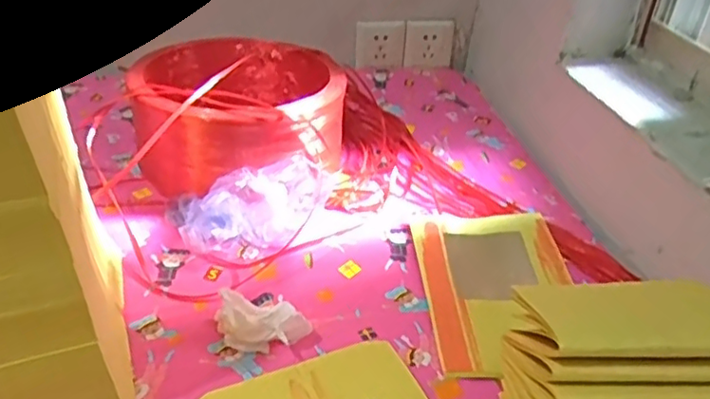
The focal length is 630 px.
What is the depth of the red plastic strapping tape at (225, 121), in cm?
82.9
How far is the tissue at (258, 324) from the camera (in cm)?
58.1
